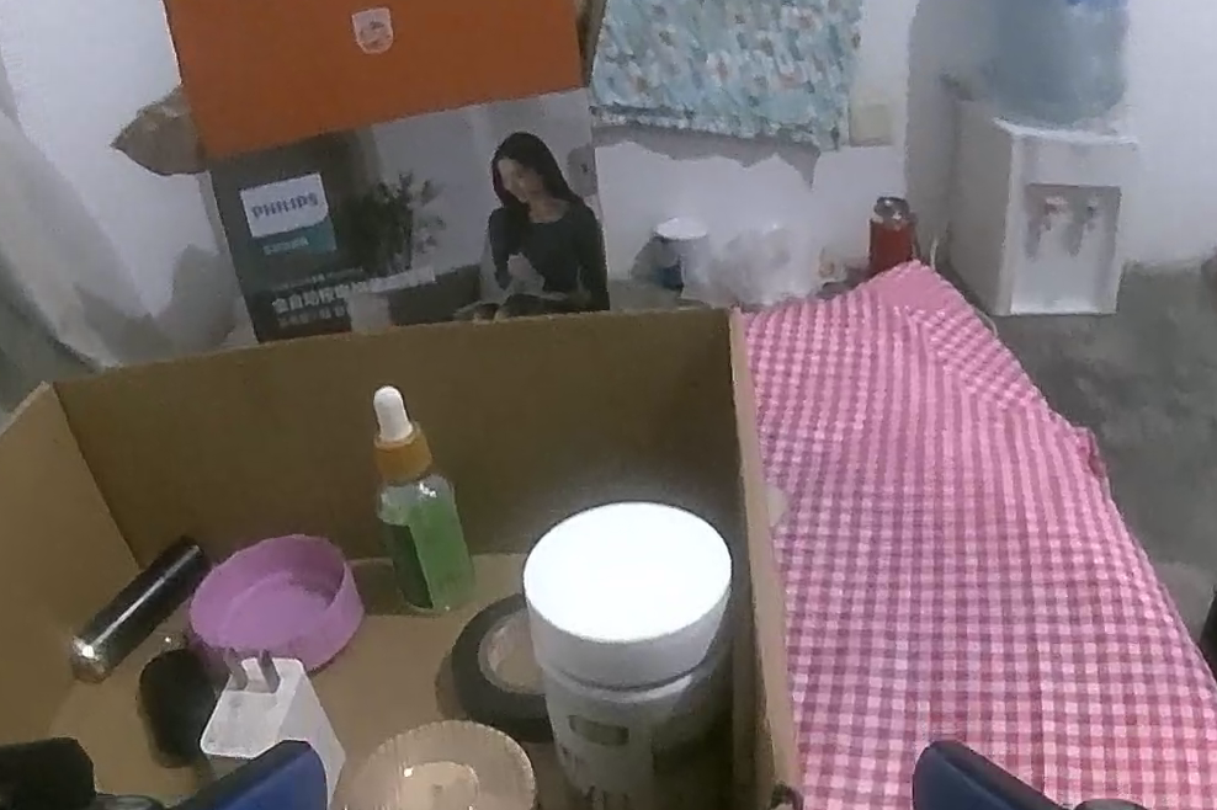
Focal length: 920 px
check: width of the bottle seen at (428,549) < 1.5 cm? True or false?
False.

Could you check which is nearer to the camera, the black tape roll seen at (503,699) or the purple bowl? Tell me briefly.
The black tape roll is nearer.

How far does the bottle seen at (428,549) lie from the point of view of this shot, in cm? No need to be exact. Tell me briefly.
The bottle seen at (428,549) sits about 34 cm away.

